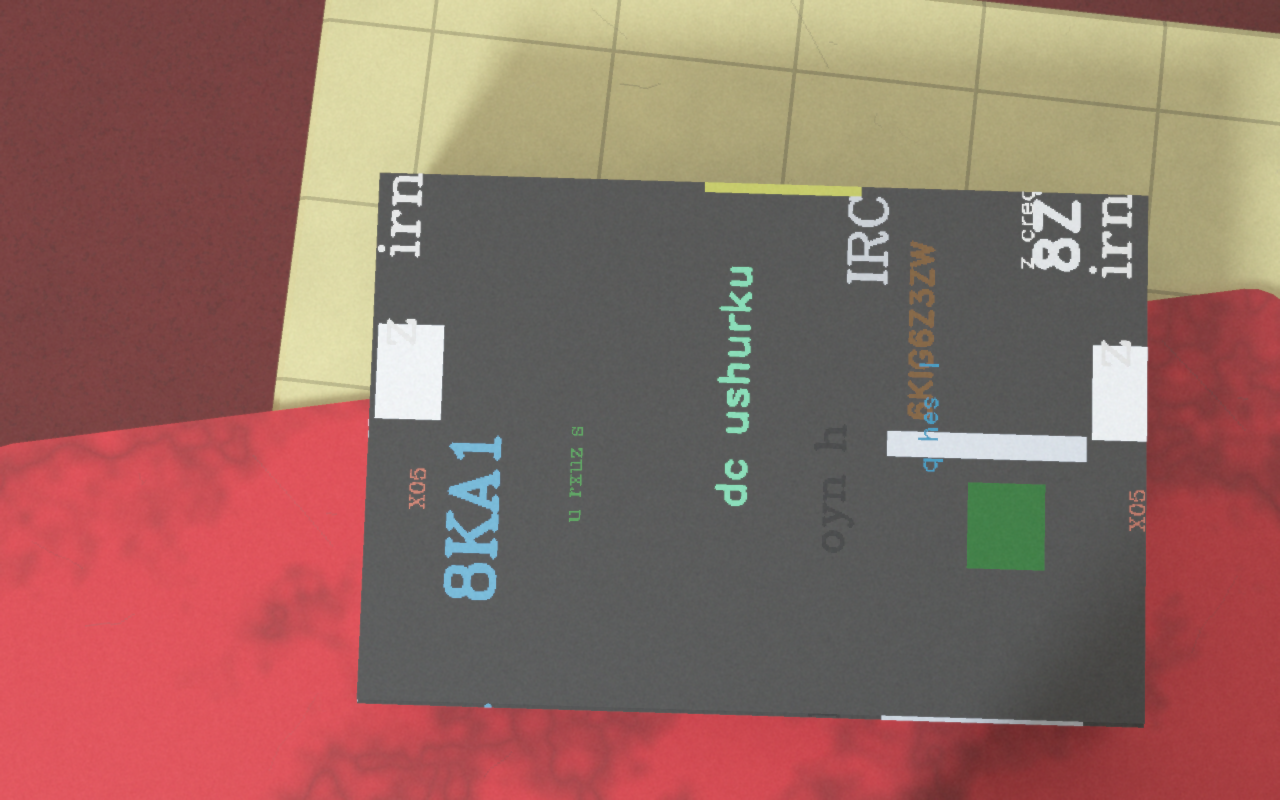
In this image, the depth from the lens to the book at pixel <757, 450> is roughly 50.8 cm.
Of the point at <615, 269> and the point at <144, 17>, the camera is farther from the point at <144, 17>.
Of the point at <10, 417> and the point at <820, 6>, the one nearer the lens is the point at <820, 6>.
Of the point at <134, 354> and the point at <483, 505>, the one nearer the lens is the point at <483, 505>.
